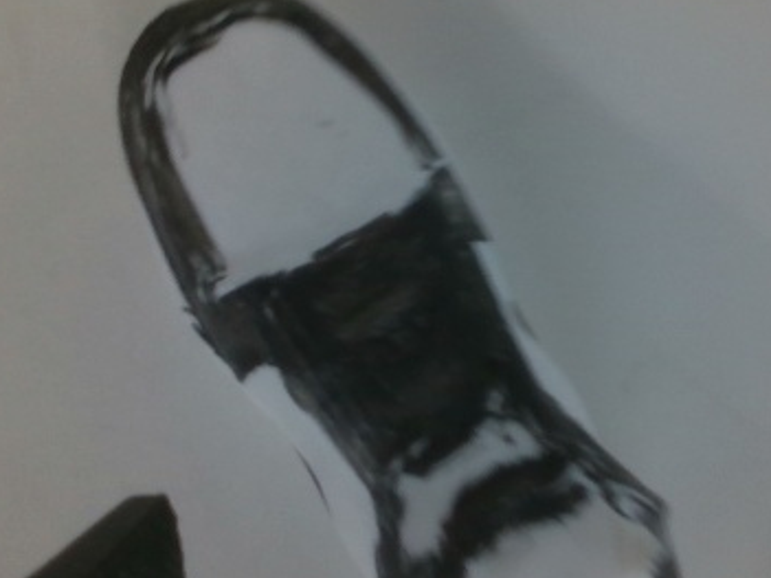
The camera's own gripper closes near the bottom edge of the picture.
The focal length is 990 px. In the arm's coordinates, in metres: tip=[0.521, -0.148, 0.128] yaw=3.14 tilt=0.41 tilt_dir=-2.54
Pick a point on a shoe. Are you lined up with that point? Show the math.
Shoe: pixel (504, 535)
Going straight down, the gripper lands at: (400, 459)
Gap right in the picture ≈ 0.014 m
Gap up in the picture ≈ -0.012 m
Picture right, in the arm's axes = (cos(yaw), sin(yaw)) = (cos(3.14), sin(3.14)) = (-1.000, 0.002)
Picture up, in the arm's axes = (-sin(yaw), cos(yaw)) = (-0.002, -1.000)
Move = gap right × picture right + gap up × picture up = 0.014 × (-1.000, 0.002) + (-0.012) × (-0.002, -1.000) = (-0.014, 0.012) m
Goal = tip + move = (0.521, -0.148) + (-0.014, 0.012) = (0.507, -0.136) m
Distance to move = √((-0.014)² + 0.012²) = 0.018 m
Lined up (within 0.02 m)? 0.018 < 0.02, so yes
